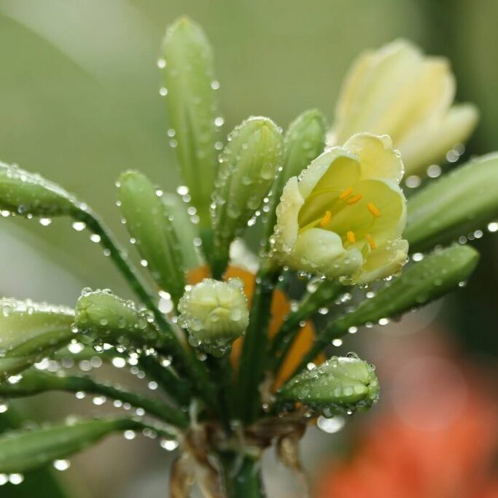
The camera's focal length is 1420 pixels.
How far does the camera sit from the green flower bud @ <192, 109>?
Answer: Approx. 0.361m
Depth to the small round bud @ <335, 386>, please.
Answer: Approx. 0.311m
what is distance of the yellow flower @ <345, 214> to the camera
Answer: Approx. 0.330m
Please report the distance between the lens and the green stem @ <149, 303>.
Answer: Approx. 0.336m
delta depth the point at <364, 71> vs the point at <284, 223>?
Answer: Approx. 0.078m
